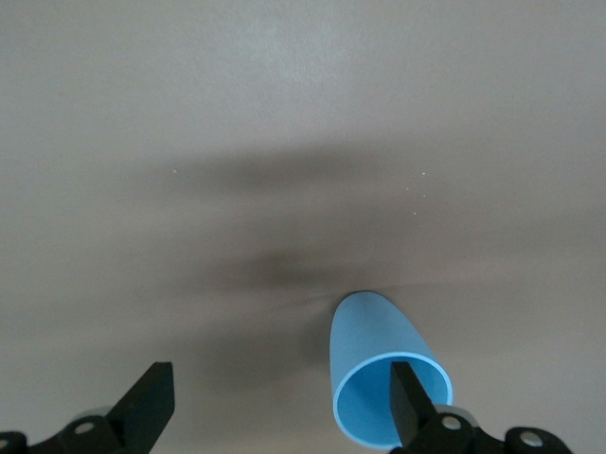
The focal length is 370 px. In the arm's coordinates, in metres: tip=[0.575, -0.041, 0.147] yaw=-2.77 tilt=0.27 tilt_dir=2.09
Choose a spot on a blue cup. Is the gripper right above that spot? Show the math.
Blue cup: at (373, 336)
Where the gripper would land: (285, 242)
Error right in the image ≈ 0.059 m
Error up in the image ≈ -0.038 m
Image right, in the arm's axes = (cos(yaw), sin(yaw)) = (cos(-2.77), sin(-2.77)) = (-0.932, -0.363)
Image up, in the arm's axes = (-sin(yaw), cos(yaw)) = (0.363, -0.932)
Move = error right * image right + error up * image up = 0.059 * (-0.932, -0.363) + (-0.038) * (0.363, -0.932) = (-0.069, 0.014) m
Goal = tip + move = (0.575, -0.041) + (-0.069, 0.014) = (0.506, -0.027) m
Distance to move = sqrt((-0.069)^2 + 0.014^2) = 0.070 m
Lined up (within 0.02 m)? 0.070 >= 0.02, so no
